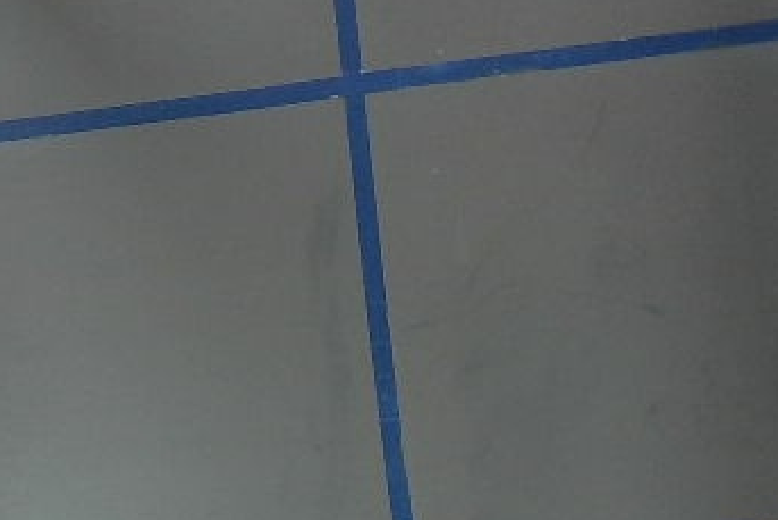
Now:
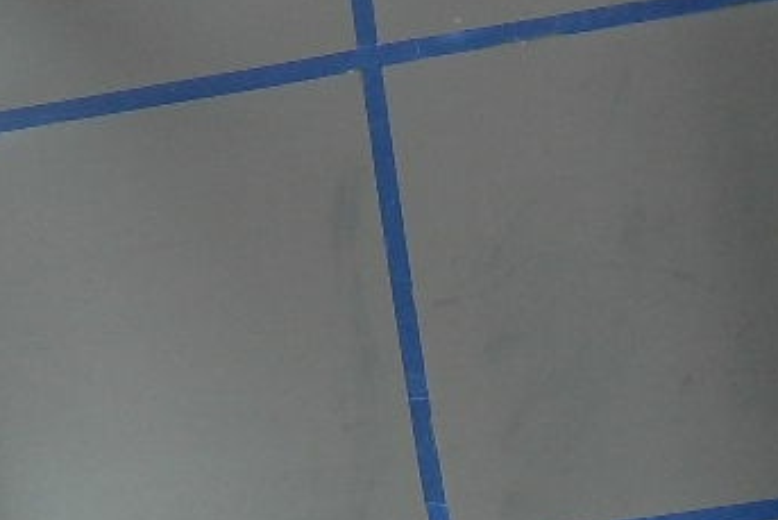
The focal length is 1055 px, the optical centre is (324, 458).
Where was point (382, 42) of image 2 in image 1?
[365, 70]
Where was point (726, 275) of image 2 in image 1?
[695, 310]
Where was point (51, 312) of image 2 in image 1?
[32, 321]
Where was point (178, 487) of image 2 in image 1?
[151, 497]
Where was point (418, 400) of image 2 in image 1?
[390, 421]
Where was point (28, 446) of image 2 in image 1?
[5, 451]
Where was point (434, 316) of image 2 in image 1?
[408, 339]
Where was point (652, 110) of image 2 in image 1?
[627, 146]
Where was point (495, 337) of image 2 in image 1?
[467, 361]
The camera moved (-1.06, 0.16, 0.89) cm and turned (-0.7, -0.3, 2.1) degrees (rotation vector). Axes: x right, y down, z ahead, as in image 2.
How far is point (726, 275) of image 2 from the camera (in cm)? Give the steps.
Same point in image 1: (695, 310)
Lens distortion: small
With the camera's turn undone = (695, 310) rotated by (0.7, 0.3, -2.1) degrees = (696, 283)
Disparity in x = 696 − 726 = -30 px
Pixels from centre = 696 − 324 = 372 px
Depth = (focal length × move right − pixels from centre × move ahead) / disparity = (1055 × (-1.06) − 372 × 0.89) / (-30) = (-1118.3 − 331.08) / (-30) = -1449.38 / (-30) = 48.3 cm
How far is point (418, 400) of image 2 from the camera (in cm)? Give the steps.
Same point in image 1: (390, 421)
Lens distortion: small
With the camera's turn undone = (390, 421) rotated by (0.7, 0.3, -2.1) degrees = (394, 406)
Disparity in x = 394 − 418 = -24 px
Pixels from centre = 394 − 324 = 70 px
Depth = (focal length × move right − pixels from centre × move ahead) / disparity = (1055 × (-1.06) − 70 × 0.89) / (-24) = (-1118.3 − 62.3) / (-24) = -1180.6 / (-24) = 49.2 cm
